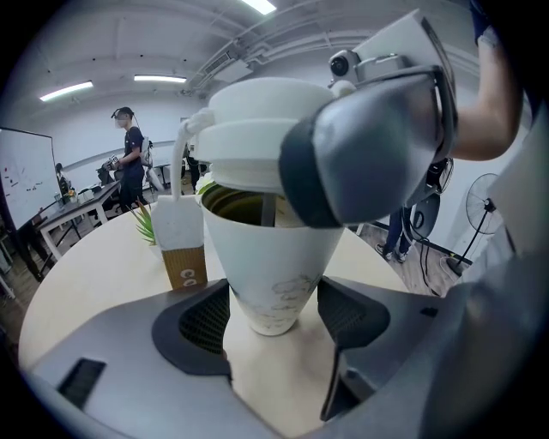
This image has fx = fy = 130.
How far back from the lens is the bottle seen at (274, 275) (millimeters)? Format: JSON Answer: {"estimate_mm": 53}
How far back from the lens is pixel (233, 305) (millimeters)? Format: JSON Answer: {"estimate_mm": 165}
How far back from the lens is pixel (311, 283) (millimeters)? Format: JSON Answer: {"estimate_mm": 65}
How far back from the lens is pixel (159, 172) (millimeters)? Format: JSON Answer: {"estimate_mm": 2987}
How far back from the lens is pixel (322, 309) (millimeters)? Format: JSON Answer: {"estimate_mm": 75}
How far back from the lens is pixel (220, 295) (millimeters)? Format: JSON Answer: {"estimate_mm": 65}
